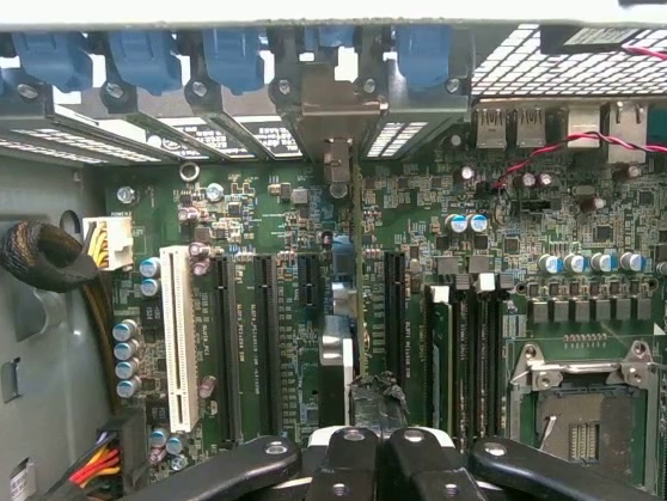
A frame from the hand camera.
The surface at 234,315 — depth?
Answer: 23 cm from the camera.
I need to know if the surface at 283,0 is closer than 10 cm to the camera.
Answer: yes
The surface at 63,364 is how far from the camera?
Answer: About 20 cm from the camera.
